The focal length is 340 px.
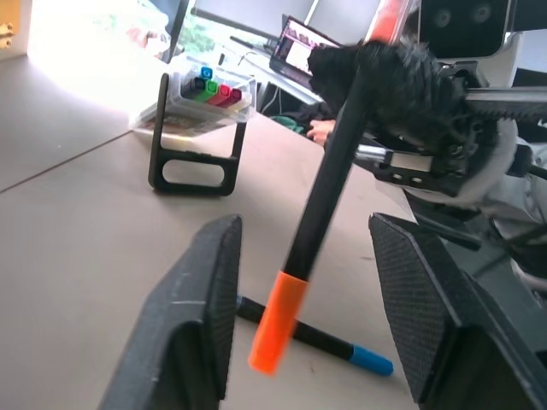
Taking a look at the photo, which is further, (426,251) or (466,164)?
(466,164)

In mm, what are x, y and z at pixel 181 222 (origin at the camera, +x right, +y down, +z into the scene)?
(-71, 12, 260)

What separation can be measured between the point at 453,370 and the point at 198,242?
0.190 ft

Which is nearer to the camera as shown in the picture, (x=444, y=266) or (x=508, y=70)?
(x=444, y=266)

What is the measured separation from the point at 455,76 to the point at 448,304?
0.364 feet

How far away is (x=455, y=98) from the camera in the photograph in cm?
12.5

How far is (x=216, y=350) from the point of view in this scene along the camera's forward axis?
6.4 cm

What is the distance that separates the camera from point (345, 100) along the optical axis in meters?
0.10

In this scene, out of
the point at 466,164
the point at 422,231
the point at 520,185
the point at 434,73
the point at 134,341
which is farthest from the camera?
the point at 520,185

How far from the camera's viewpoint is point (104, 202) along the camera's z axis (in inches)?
9.37

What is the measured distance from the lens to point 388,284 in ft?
0.29

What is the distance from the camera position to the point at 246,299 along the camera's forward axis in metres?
0.21

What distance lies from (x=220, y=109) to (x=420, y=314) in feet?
0.77

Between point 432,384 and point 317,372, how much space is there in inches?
6.00

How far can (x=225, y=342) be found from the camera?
0.07 meters

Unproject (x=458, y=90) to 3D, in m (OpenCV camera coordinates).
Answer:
(0.071, -0.045, 0.128)

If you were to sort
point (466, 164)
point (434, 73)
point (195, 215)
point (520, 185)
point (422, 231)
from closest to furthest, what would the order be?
point (422, 231) < point (434, 73) < point (466, 164) < point (520, 185) < point (195, 215)

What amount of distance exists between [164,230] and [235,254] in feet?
0.56

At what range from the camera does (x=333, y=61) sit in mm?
109

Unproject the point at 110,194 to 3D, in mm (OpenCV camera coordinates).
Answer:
(-122, -9, 248)

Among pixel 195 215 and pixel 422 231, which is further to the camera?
pixel 195 215

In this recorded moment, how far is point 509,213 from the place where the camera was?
225mm

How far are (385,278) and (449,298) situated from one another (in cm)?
3.0
